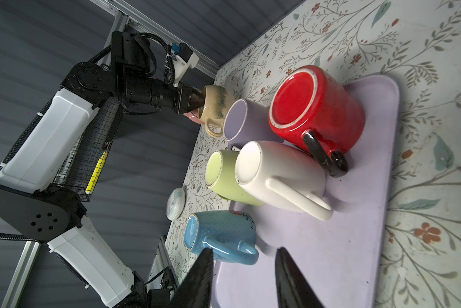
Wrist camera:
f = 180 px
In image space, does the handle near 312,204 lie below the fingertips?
No.
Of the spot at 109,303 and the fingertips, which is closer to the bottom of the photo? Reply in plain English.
The spot at 109,303 is nearer the bottom of the photo than the fingertips.
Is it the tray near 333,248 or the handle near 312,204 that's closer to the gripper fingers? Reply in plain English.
The fingertips lie closer to one of the tray and the handle near 312,204: the handle.
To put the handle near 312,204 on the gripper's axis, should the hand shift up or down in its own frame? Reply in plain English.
In gripper coordinates, the vertical direction toward the handle near 312,204 is down.
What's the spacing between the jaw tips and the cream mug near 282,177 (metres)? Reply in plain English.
The cream mug near 282,177 sits 0.115m from the gripper's fingertips.
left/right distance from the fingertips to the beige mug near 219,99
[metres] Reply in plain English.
The lateral shift required before the jaws line up with the beige mug near 219,99 is 0.058m to the left.
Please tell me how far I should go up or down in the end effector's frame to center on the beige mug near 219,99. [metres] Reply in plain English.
Looking through the wrist camera, the vertical separation between the gripper's forward line and the beige mug near 219,99 is 0.002m up.
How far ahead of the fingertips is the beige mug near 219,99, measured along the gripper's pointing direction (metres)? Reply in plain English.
Along where the gripper points, the separation between its tips and the beige mug near 219,99 is 0.395m.
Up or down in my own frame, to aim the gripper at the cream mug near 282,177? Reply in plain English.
To aim directly at the cream mug near 282,177, the end effector must shift, in its own frame, down.
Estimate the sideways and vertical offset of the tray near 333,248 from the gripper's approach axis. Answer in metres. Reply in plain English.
To center the tray near 333,248 on the tool axis, the gripper moves 0.104m to the right and 0.094m down.
